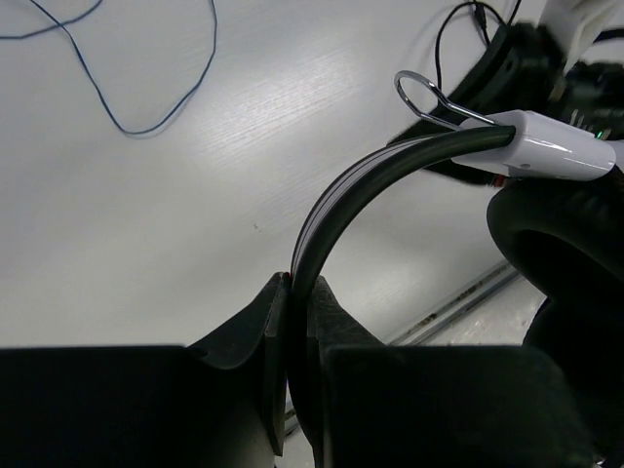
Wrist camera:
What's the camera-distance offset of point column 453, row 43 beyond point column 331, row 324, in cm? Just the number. 38.5
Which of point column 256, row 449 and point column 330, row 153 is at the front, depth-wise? point column 256, row 449
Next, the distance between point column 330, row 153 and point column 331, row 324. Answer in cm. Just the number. 36.6
